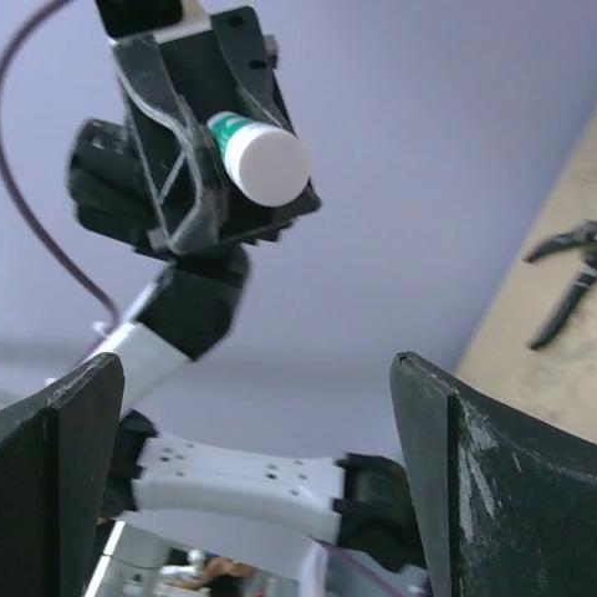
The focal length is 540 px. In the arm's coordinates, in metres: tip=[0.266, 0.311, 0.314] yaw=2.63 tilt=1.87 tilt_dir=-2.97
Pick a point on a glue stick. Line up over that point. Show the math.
Glue stick: pixel (265, 154)
Where the gripper would land: right of the image
Offset right in the image ≈ 0.059 m, after correcting for the viewing angle (in raw pixels, the point is left of the landing spot)
Offset up in the image ≈ -0.017 m
Image right, in the arm's axes = (cos(yaw), sin(yaw)) = (cos(2.63), sin(2.63)) = (-0.872, 0.490)
Image up, in the arm's axes = (-sin(yaw), cos(yaw)) = (-0.490, -0.872)
Move = offset right × image right + offset up × image up = 0.059 × (-0.872, 0.490) + (-0.017) × (-0.490, -0.872) = (-0.043, 0.044) m
Target = tip + move = (0.266, 0.311) + (-0.043, 0.044) = (0.223, 0.355) m
Distance to move = √((-0.043)² + 0.044²) = 0.062 m
Lined up to begin with (within 0.02 m)? 0.062 ≥ 0.02, so no
